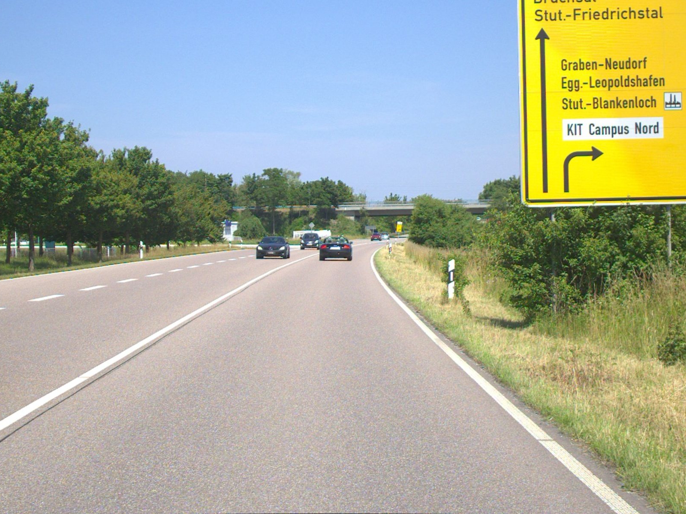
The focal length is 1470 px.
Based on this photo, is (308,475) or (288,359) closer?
(308,475)

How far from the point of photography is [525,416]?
12.3 metres

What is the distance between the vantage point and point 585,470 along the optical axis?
9.46 m

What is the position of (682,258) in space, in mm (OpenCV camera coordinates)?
(5122, 20, 22217)

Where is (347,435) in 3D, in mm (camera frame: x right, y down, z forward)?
(38, 1332, 11004)

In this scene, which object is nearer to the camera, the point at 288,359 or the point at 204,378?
the point at 204,378

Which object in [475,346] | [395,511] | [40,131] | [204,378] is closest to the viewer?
[395,511]

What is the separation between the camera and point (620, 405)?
1242 cm

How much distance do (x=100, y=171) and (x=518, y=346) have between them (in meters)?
59.0

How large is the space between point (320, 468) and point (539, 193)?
13945 mm

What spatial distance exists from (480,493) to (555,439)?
233cm

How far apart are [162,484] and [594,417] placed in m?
4.13

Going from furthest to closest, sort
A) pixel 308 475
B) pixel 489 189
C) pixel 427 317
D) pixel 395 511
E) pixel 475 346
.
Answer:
1. pixel 427 317
2. pixel 489 189
3. pixel 475 346
4. pixel 308 475
5. pixel 395 511

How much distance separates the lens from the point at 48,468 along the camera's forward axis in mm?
9290

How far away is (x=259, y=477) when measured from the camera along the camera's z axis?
909 centimetres

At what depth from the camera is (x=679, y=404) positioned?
1275 cm

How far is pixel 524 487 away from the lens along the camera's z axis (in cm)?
884

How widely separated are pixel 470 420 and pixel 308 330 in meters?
10.7

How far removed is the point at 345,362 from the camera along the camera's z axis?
17129 millimetres

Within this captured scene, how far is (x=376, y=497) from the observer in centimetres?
836

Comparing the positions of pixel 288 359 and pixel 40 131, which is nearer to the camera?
pixel 288 359

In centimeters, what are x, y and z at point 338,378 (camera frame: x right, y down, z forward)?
(-4, 125, 1527)

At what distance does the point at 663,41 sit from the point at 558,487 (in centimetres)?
1503
